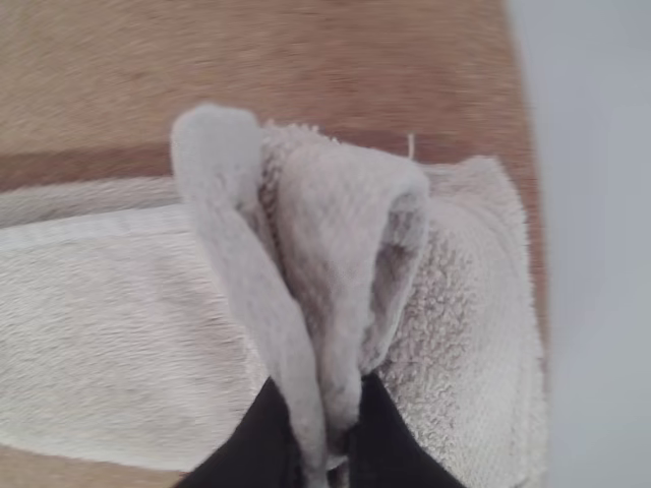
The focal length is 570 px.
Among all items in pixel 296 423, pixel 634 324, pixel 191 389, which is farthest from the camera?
pixel 634 324

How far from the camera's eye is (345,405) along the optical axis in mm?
77

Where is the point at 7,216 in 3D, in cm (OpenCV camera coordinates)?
(-10.9, -1.4, 15.7)

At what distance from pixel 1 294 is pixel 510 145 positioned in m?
0.170

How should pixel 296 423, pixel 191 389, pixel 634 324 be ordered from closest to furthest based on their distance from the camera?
pixel 296 423 < pixel 191 389 < pixel 634 324

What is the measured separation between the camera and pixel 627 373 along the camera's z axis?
17.8 centimetres

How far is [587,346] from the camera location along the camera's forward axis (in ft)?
0.582

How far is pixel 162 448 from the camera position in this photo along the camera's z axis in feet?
0.513

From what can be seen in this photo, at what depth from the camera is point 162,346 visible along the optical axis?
0.155m

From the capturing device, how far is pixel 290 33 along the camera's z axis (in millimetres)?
154

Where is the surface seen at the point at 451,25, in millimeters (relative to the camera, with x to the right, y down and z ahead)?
(36, -70, 154)

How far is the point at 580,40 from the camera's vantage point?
0.538 feet

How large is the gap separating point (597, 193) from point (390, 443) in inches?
5.71

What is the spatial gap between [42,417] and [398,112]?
6.03 inches

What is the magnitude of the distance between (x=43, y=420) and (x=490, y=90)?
18.1 centimetres

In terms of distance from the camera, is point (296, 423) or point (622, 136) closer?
point (296, 423)

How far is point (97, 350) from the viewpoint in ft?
0.523

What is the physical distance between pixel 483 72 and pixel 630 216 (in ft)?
0.246

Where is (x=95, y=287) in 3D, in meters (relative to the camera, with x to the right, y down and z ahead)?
(-0.072, 0.009, 0.157)

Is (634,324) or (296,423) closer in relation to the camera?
(296,423)

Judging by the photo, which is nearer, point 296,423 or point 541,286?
point 296,423

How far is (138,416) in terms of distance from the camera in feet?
0.516

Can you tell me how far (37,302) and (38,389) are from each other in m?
0.031
